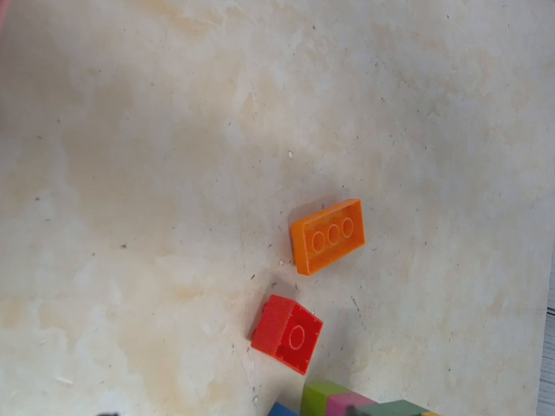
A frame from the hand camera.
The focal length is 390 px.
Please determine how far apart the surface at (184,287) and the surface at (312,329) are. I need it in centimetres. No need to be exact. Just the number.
8

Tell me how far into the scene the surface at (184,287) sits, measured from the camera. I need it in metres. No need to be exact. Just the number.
0.19

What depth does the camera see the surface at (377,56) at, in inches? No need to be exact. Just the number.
13

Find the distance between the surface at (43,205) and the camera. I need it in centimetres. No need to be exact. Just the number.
14

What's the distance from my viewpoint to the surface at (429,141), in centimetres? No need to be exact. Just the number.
39

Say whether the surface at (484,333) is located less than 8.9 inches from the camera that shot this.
No

